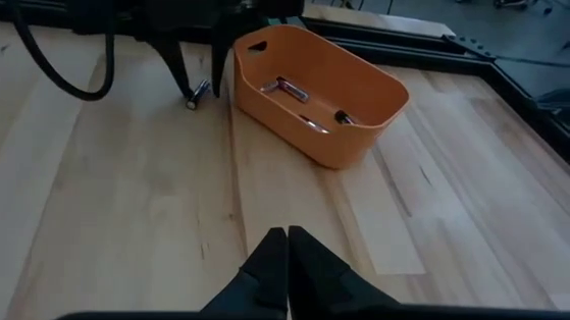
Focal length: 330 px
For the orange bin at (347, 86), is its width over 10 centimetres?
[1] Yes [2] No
1
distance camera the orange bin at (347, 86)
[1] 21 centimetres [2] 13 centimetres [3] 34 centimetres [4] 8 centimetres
3
